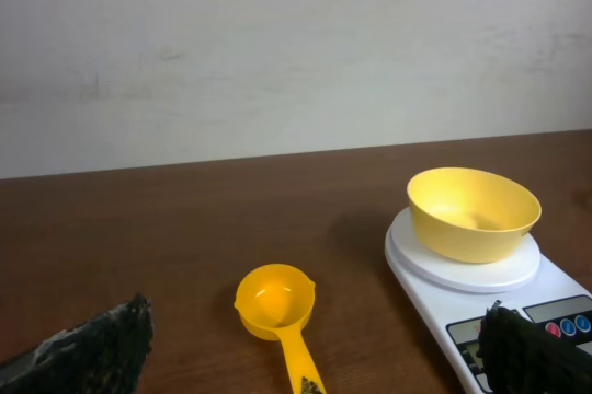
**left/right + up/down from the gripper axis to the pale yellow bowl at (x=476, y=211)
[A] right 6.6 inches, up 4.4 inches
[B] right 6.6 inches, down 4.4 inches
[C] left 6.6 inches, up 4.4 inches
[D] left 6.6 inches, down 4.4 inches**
[B] right 6.6 inches, down 4.4 inches

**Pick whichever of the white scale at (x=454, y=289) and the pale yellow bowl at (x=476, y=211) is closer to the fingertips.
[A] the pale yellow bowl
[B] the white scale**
[B] the white scale

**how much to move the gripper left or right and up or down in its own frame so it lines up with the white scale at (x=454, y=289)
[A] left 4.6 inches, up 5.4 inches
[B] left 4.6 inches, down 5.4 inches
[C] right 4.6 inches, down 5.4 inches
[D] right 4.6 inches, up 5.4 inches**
[C] right 4.6 inches, down 5.4 inches

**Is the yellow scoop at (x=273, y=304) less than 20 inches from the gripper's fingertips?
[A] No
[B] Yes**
[B] Yes

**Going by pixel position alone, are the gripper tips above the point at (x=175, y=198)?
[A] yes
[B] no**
[B] no

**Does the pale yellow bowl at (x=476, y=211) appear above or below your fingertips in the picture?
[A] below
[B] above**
[B] above

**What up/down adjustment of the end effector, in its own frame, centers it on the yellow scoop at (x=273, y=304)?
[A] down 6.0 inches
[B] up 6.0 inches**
[A] down 6.0 inches

